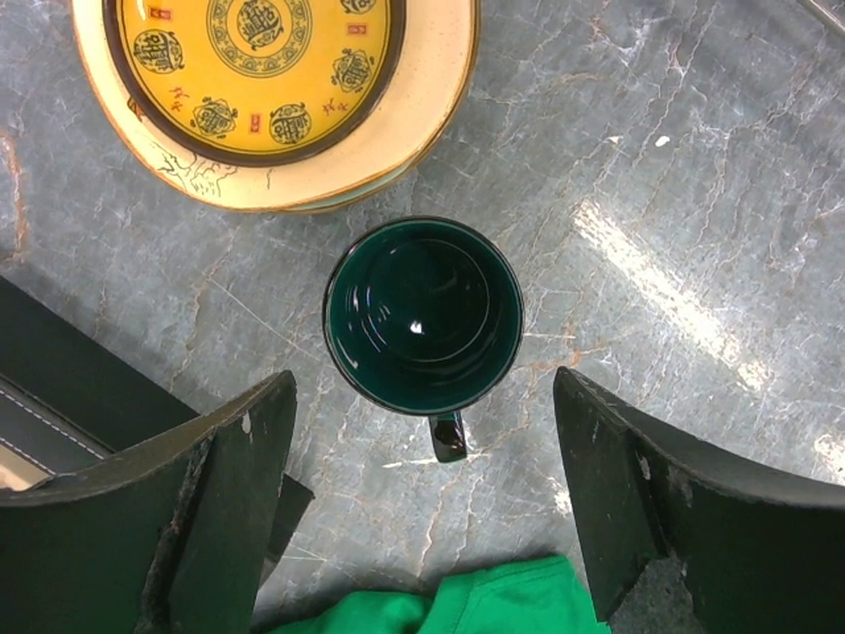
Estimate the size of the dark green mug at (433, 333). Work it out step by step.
Real size ≈ 8.7 cm
Edge pixels: (328, 280), (506, 370)
Size in the image = √((506 − 328)² + (370 − 280)²) = 199 px
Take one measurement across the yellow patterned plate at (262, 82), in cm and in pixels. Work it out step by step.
Real size ≈ 13.4 cm
Edge pixels: (124, 83), (387, 83)
Size in the image = 387 − 124 = 263 px
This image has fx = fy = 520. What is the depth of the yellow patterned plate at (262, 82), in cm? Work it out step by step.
Distance from the camera = focal length × real size ÷ size in the image = 520 × 13.4 ÷ 263 = 26.5 cm
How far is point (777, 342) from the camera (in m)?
0.308
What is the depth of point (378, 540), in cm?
33.3
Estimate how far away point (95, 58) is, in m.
0.257
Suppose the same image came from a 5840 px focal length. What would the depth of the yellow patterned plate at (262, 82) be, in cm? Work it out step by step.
Distance from the camera = focal length × real size ÷ size in the image = 5840 × 13.4 ÷ 263 = 297.6 cm
